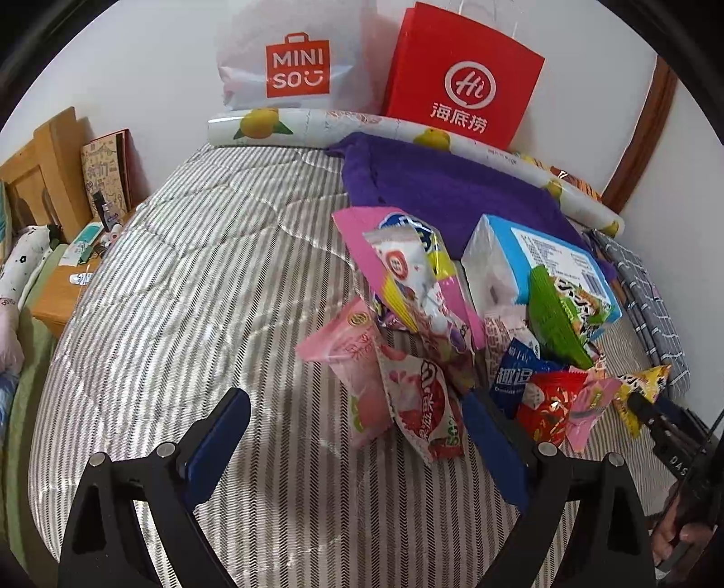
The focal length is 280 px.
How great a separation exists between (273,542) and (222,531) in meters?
0.028

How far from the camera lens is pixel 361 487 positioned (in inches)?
5.01

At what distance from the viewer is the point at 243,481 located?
4.60 inches

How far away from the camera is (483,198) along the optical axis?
1.135ft

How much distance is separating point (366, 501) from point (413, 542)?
0.037m

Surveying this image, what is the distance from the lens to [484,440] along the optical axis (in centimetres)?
8.8

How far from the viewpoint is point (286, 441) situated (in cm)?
13.5

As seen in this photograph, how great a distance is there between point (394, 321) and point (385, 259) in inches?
2.16

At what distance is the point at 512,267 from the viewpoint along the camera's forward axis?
0.557 ft

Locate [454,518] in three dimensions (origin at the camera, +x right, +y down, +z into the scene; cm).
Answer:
(5.6, 11.7, 12.1)

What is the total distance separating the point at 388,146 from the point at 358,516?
0.401 metres

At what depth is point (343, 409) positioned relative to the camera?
15.2cm

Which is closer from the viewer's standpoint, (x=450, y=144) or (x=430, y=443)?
(x=430, y=443)

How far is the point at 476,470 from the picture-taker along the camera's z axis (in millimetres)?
139

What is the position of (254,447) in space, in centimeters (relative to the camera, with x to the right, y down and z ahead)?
(-5.5, 7.1, 13.0)

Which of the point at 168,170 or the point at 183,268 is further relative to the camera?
the point at 168,170

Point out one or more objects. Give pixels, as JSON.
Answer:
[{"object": "white plastic bag", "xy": [290, 59]}, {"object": "red paper bag", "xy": [462, 77]}]

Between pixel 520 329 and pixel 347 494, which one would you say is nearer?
pixel 347 494
